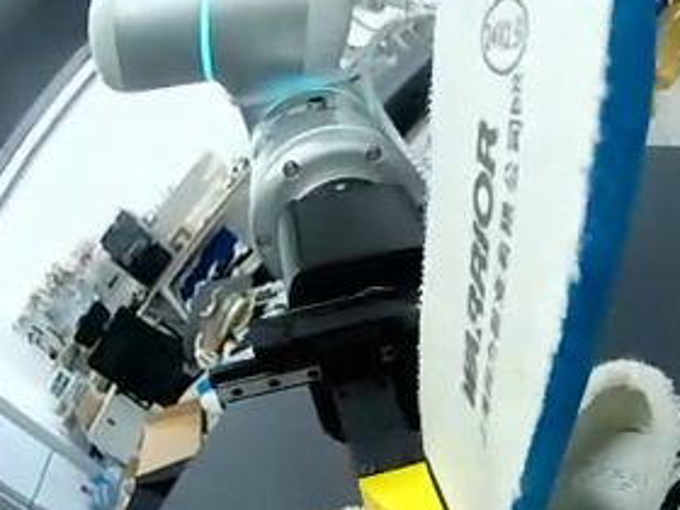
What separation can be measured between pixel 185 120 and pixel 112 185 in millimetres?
864

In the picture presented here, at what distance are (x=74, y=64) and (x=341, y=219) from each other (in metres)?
4.69

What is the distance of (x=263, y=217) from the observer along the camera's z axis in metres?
0.27

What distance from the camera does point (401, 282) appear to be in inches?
7.82

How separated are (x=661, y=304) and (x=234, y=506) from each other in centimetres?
38.5

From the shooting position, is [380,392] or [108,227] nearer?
[380,392]

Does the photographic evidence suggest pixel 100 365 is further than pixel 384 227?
Yes

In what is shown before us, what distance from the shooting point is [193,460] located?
593 millimetres

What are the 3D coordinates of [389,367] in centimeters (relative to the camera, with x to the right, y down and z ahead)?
(1.8, 4.1, 18.4)

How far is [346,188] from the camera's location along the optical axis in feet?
0.81

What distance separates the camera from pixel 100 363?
3.24 metres

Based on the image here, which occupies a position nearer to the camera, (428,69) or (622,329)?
(622,329)

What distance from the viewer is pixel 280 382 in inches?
7.39

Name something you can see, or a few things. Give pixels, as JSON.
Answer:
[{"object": "insole", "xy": [523, 139]}, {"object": "shoe", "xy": [661, 467]}]

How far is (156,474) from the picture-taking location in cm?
119.1

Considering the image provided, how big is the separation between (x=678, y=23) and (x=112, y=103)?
4.33m

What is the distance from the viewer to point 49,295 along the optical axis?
4340 millimetres

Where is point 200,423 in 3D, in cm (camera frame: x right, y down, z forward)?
(-41.7, 45.8, 138.2)
